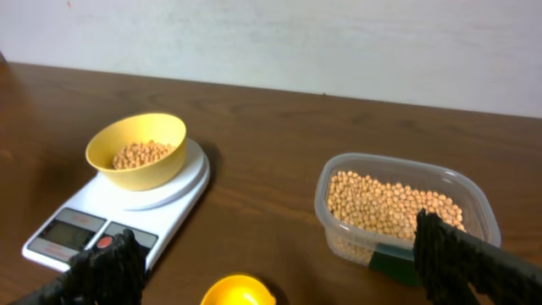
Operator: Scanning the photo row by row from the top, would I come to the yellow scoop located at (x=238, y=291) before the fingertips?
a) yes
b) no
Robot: b
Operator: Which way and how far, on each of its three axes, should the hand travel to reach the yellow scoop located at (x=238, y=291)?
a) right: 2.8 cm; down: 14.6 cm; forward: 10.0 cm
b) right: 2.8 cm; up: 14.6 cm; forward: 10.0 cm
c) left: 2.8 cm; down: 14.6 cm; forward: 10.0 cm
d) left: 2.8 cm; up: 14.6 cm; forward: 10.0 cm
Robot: c
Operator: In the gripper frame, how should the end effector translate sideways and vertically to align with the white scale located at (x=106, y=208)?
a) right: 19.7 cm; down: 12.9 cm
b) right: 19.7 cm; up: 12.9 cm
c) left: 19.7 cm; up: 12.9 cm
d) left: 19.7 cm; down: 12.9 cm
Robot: d
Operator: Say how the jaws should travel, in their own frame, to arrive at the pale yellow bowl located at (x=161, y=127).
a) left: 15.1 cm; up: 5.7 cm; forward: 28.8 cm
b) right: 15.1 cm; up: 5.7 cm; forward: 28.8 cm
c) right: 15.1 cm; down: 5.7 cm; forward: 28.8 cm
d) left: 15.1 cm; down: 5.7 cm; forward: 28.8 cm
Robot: d
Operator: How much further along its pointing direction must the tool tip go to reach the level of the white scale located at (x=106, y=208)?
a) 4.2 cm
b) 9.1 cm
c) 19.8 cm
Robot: c
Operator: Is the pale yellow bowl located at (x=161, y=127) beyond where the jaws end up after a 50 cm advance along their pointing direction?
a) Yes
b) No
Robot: b
